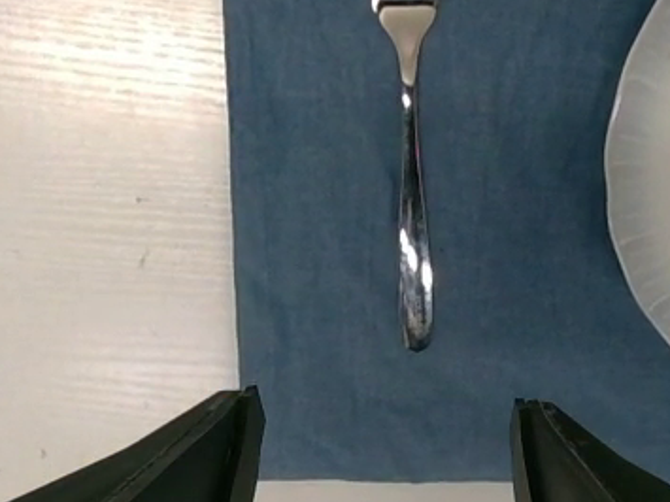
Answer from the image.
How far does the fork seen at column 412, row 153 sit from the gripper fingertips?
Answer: ~17.5 cm
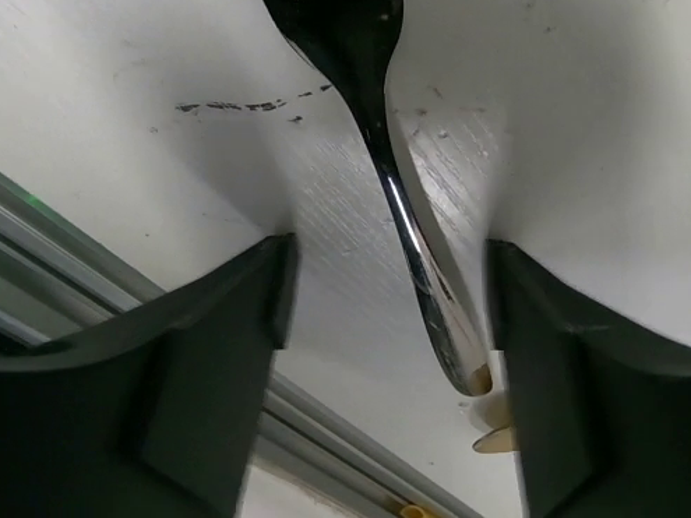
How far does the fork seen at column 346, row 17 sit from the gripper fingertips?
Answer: ~6.6 cm
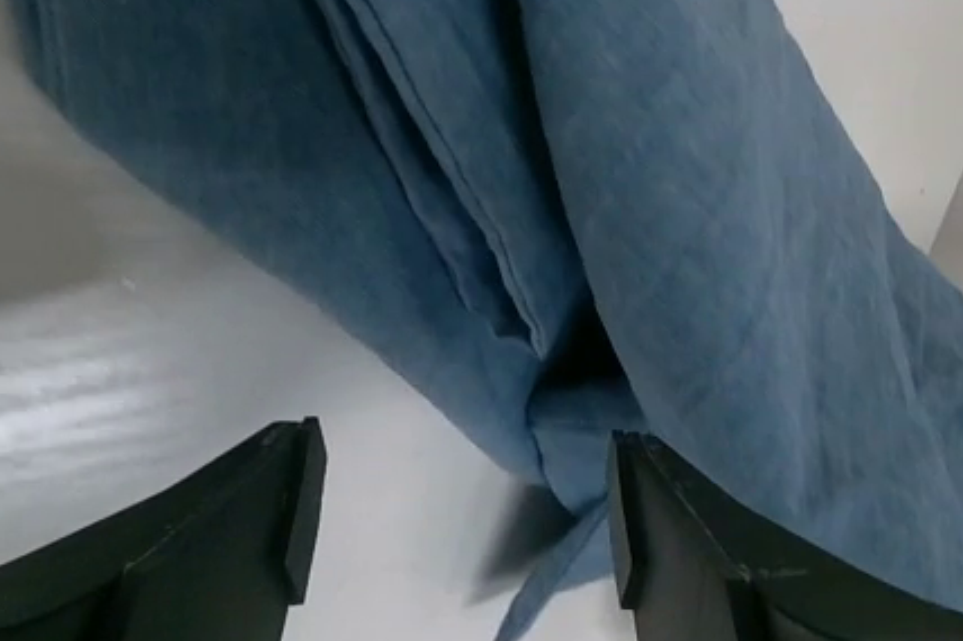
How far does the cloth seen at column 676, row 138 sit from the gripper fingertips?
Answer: ~6.4 cm
